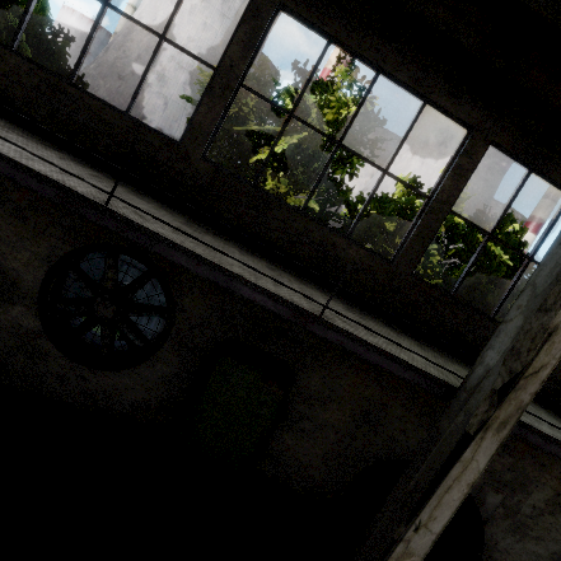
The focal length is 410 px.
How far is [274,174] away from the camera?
12125mm

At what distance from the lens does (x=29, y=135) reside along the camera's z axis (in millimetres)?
5850

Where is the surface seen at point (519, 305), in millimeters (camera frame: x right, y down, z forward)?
(2682, 279, 4607)

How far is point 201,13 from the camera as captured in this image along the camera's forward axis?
64.7 m

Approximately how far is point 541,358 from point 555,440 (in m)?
1.62

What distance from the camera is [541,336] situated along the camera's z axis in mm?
4324

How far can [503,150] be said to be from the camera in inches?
273

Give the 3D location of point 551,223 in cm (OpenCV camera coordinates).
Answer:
(486, -104, 732)

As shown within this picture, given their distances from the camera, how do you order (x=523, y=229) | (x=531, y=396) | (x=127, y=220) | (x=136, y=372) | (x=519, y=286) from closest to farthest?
(x=127, y=220)
(x=531, y=396)
(x=136, y=372)
(x=519, y=286)
(x=523, y=229)

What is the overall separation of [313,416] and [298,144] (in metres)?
8.78

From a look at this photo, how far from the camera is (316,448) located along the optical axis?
25.6 ft

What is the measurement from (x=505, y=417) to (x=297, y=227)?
13.1 ft

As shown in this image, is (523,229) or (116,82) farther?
(116,82)

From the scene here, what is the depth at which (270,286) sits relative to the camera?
467cm

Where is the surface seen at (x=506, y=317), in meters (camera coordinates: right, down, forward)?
(2.59, 0.42, 4.70)

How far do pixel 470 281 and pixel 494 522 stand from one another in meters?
10.7

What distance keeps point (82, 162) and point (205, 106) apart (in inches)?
81.3

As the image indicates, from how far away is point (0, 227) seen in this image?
20.9 feet

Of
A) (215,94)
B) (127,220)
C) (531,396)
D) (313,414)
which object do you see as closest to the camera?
(127,220)

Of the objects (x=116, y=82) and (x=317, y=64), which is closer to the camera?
(x=317, y=64)

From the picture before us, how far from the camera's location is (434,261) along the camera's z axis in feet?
58.9

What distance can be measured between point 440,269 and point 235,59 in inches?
605
